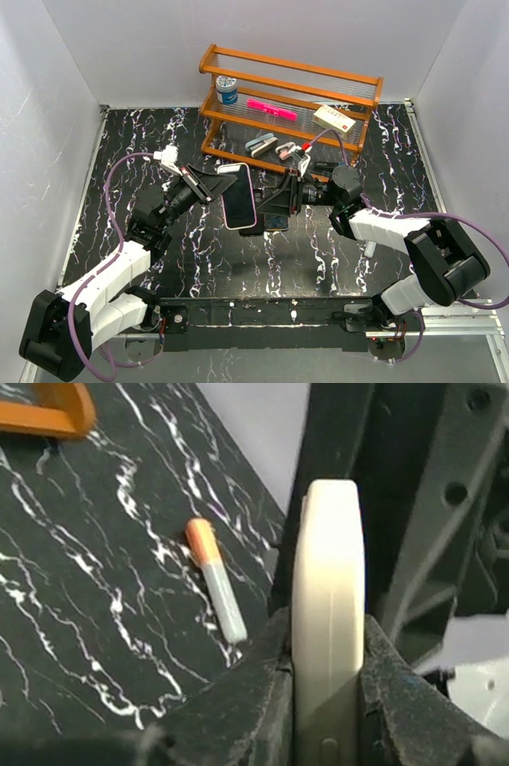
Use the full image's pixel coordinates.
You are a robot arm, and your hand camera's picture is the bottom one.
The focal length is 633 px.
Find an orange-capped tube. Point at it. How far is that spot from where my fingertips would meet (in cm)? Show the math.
Where the fingertips would meet: at (325, 624), depth ≈ 14.9 cm
Orange-capped tube: at (212, 577), depth ≈ 56.9 cm
Forward = object depth - fingertip depth = 56.9 - 14.9 = 42.0 cm
Right of the fingertips ≈ -10.9 cm
Down from the fingertips ≈ 0.9 cm
Total distance = √(forward² + right² + down²) = √(42.0² + (-10.9)² + 0.9²) = 43.4 cm
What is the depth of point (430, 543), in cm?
19.8
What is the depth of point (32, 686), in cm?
37.9
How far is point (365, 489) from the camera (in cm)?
22.9
